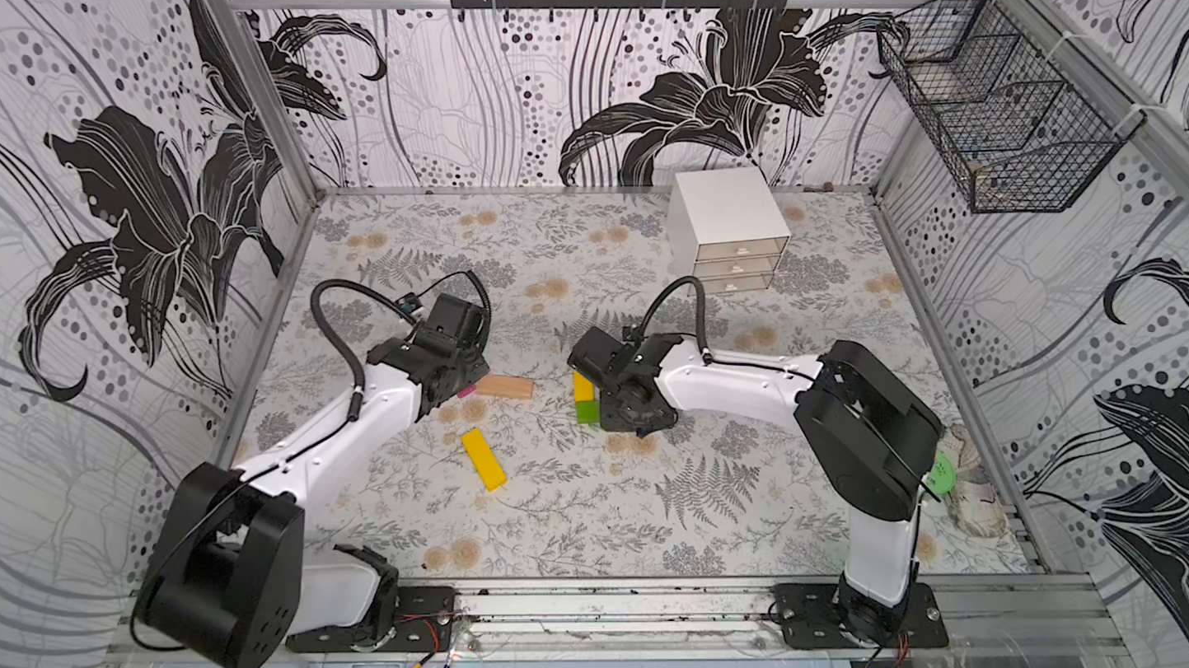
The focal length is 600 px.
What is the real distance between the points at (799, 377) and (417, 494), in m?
0.58
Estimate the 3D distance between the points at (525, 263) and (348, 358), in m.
0.56
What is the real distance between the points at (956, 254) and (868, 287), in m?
0.16
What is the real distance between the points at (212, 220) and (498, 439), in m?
0.56
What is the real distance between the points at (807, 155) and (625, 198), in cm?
37.8
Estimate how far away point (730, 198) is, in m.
1.02
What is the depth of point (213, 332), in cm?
95.4
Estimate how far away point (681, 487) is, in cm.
85.9
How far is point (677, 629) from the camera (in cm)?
74.6
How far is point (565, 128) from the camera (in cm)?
116.9
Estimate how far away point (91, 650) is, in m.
0.72
